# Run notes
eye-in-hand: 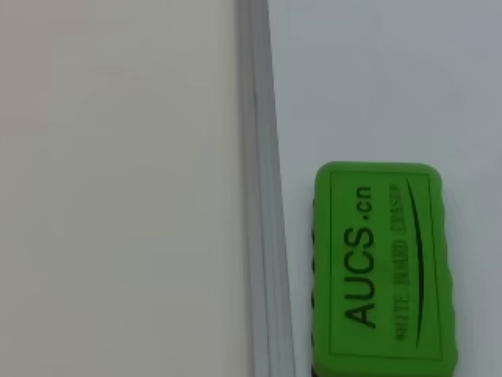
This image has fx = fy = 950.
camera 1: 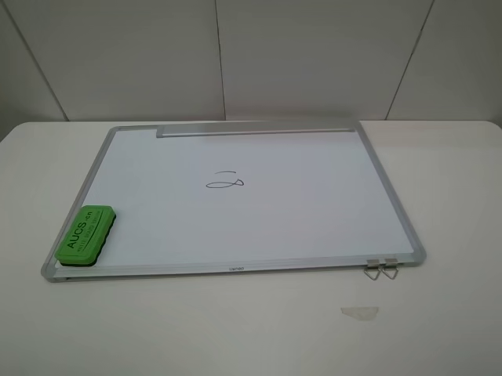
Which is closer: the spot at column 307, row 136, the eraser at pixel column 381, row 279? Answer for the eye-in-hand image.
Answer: The eraser at pixel column 381, row 279.
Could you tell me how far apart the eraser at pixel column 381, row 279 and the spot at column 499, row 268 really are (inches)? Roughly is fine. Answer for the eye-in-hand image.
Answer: 3 inches.
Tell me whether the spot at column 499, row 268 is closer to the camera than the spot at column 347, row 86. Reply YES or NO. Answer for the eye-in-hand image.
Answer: YES.
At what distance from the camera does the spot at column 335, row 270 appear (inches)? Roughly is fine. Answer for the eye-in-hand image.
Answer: 16 inches.
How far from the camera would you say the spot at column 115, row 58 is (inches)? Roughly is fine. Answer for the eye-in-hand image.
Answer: 21 inches.
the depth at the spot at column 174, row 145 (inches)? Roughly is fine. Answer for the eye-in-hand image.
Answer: 19 inches.
